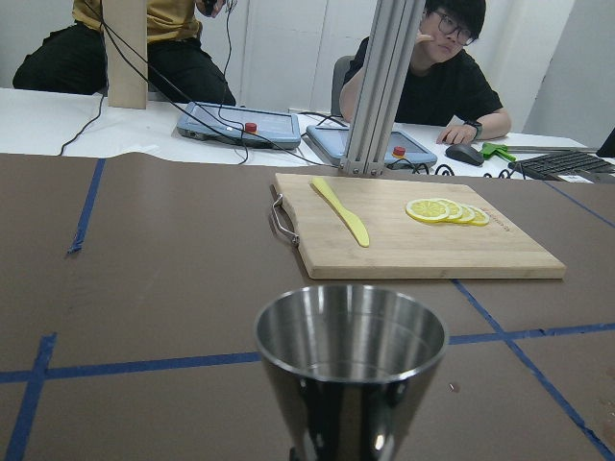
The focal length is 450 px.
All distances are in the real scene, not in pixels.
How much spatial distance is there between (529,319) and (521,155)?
1046mm

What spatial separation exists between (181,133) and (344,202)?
0.612 m

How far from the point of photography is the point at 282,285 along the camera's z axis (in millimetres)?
451

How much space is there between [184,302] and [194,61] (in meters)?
1.216

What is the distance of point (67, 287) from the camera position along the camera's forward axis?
0.398 meters

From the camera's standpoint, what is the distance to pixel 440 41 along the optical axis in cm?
137.3

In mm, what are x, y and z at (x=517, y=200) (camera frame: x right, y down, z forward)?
(361, -56, 769)

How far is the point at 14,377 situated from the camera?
31.0 centimetres

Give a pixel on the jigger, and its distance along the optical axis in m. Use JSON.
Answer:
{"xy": [351, 355], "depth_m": 0.143}

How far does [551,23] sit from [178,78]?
1.847 metres

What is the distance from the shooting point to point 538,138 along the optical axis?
1.611 meters

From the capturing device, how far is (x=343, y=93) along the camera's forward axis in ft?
4.525

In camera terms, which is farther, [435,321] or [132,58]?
[132,58]

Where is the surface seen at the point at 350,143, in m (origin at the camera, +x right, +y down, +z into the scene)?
(0.067, -0.142, 0.707)

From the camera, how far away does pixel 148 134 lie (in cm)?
103.6

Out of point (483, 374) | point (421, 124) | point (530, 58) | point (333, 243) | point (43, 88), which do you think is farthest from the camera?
point (530, 58)

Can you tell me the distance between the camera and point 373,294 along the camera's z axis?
14.2 centimetres

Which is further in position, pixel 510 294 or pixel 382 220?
pixel 382 220
